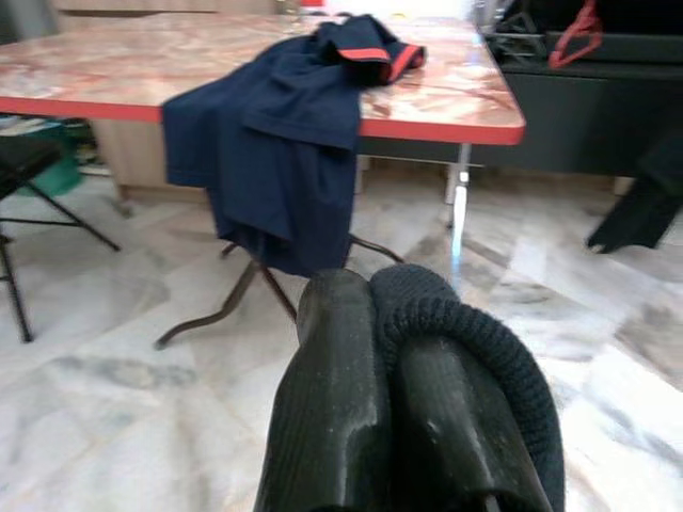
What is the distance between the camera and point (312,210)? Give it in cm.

44.3

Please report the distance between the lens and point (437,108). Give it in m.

0.459

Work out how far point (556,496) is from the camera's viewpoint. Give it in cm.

6.9

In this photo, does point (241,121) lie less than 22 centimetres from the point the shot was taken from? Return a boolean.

false

